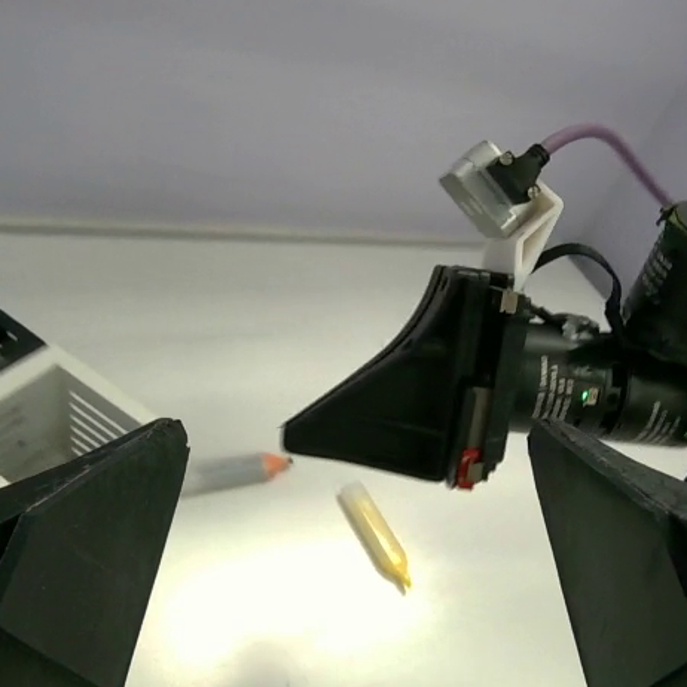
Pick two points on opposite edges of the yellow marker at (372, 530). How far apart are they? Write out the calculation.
Physical span ≈ 10.3 cm
Endpoints: (346, 486), (408, 588)
Apparent span = √((408 − 346)² + (588 − 486)²) = 119 px
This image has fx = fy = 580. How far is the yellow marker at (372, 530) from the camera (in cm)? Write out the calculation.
Depth = focal length × physical span ÷ apparent span = 580 × 10.3 ÷ 119 = 50.2 cm
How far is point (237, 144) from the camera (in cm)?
69.0
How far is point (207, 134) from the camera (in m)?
0.67
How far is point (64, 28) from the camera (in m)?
0.54
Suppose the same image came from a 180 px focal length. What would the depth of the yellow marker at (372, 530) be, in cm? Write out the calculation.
Depth = focal length × physical span ÷ apparent span = 180 × 10.3 ÷ 119 = 15.6 cm
